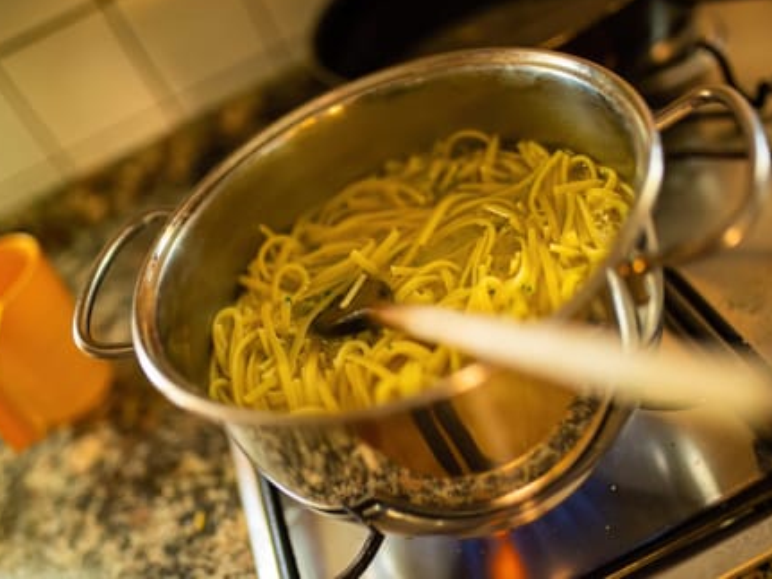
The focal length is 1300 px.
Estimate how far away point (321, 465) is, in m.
0.48
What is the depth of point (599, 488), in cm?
54.5
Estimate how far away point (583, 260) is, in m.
0.55
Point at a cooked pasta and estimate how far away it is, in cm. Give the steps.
Position in the image: (421, 257)
Edges: (210, 375), (611, 171)
Size in the image = √((611 − 210)² + (375 − 171)²) = 450 px
Physical size ≈ 20.2 cm
Depth = focal length × physical size ÷ size in the image = 1300 × 20.2 ÷ 450 = 58.4 cm
